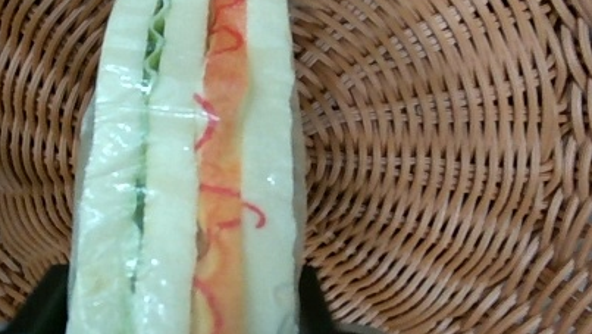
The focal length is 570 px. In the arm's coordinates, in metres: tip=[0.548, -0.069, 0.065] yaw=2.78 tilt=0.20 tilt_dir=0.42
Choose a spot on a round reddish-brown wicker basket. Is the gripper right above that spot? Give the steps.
Round reddish-brown wicker basket: pixel (460, 40)
Spot straight below the gripper: (214, 204)
Error right in the picture: about 0.082 m
Error up in the picture: about 0.062 m
Picture right, in the arm's axes = (cos(yaw), sin(yaw)) = (cos(2.78), sin(2.78)) = (-0.935, 0.354)
Picture up, in the arm's axes = (-sin(yaw), cos(yaw)) = (-0.354, -0.935)
Move = error right * picture right + error up * picture up = 0.082 * (-0.935, 0.354) + 0.062 * (-0.354, -0.935) = (-0.099, -0.029) m
Goal = tip + move = (0.548, -0.069) + (-0.099, -0.029) = (0.449, -0.098) m
Distance to move = sqrt((-0.099)^2 + (-0.029)^2) = 0.103 m
Lined up (within 0.02 m)? 0.103 >= 0.02, so no
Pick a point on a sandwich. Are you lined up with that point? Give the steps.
Sandwich: pixel (197, 233)
Spot straight below the gripper: (214, 204)
Error right in the picture: about 0.010 m (as if seen from straight overhead; perspective puts the point's pixel left of the landing spot)
Error up in the picture: about 0.036 m (as if seen from straight overhead; perspective puts the point's pixel below the landing spot)
Picture right, in the arm's axes = (cos(yaw), sin(yaw)) = (cos(2.78), sin(2.78)) = (-0.935, 0.354)
Picture up, in the arm's axes = (-sin(yaw), cos(yaw)) = (-0.354, -0.935)
Move = error right * picture right + error up * picture up = 0.010 * (-0.935, 0.354) + 0.036 * (-0.354, -0.935) = (-0.022, -0.030) m
Goal = tip + move = (0.548, -0.069) + (-0.022, -0.030) = (0.526, -0.099) m
Distance to move = sqrt((-0.022)^2 + (-0.030)^2) = 0.037 m
Lined up (within 0.02 m)? 0.037 >= 0.02, so no
